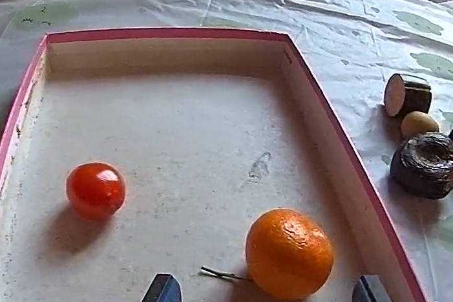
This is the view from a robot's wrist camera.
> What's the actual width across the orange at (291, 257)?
3.7cm
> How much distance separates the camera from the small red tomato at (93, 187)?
17.4cm
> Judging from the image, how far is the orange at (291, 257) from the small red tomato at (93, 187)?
9.6cm
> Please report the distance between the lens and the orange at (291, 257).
15.9cm
